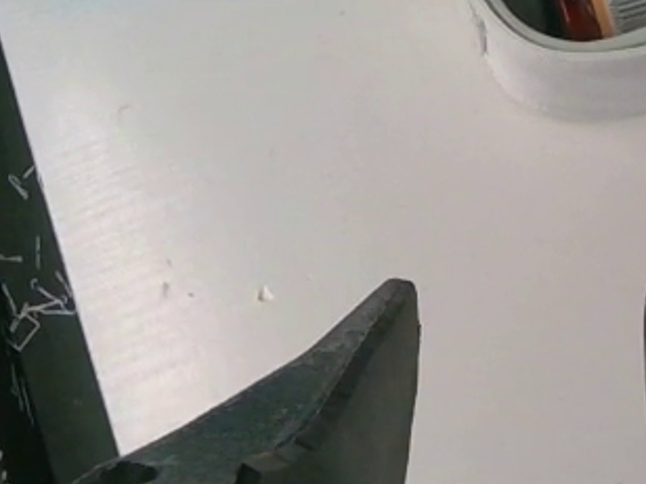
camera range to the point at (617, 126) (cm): 34
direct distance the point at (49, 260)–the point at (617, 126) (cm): 23
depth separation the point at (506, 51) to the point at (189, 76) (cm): 9
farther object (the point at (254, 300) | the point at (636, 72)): point at (254, 300)
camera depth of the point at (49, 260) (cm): 40
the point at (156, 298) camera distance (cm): 38
